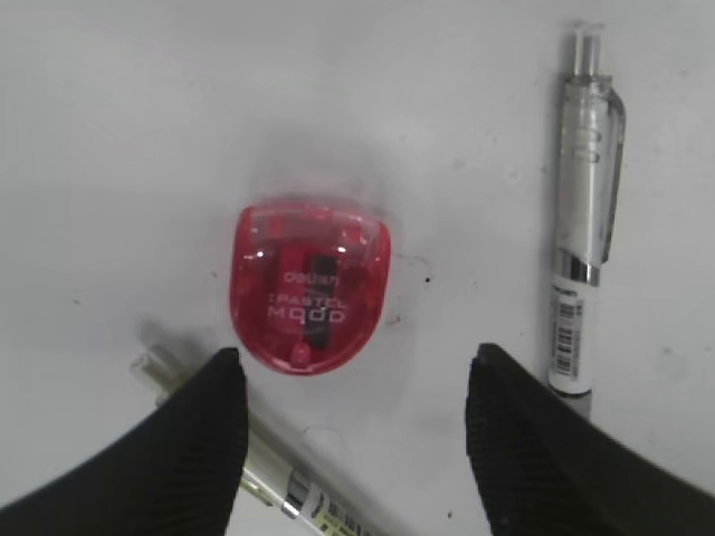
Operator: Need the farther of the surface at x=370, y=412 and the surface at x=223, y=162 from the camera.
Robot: the surface at x=370, y=412
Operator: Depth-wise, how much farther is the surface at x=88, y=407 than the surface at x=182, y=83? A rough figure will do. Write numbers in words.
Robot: twenty-six millimetres
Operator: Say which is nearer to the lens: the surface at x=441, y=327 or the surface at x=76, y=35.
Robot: the surface at x=76, y=35
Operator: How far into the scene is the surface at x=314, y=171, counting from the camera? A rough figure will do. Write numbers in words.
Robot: one hundred thirty-four millimetres
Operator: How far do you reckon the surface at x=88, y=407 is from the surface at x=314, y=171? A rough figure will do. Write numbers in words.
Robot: ninety millimetres
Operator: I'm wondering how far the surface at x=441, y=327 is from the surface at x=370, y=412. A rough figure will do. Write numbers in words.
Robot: thirty-three millimetres
